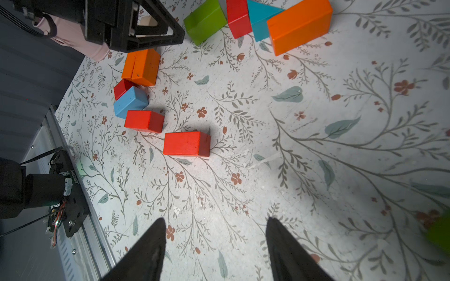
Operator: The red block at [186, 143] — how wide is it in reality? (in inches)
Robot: Approximately 1.1 inches
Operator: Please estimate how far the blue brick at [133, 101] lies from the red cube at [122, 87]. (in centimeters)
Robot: Approximately 4.3 centimeters
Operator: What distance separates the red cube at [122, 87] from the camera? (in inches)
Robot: Approximately 11.5 inches
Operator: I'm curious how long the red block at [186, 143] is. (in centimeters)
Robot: Approximately 6.4 centimeters
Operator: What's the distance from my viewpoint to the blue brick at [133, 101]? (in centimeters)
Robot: Approximately 27.5 centimeters
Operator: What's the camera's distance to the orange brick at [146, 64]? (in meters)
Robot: Approximately 0.278 meters
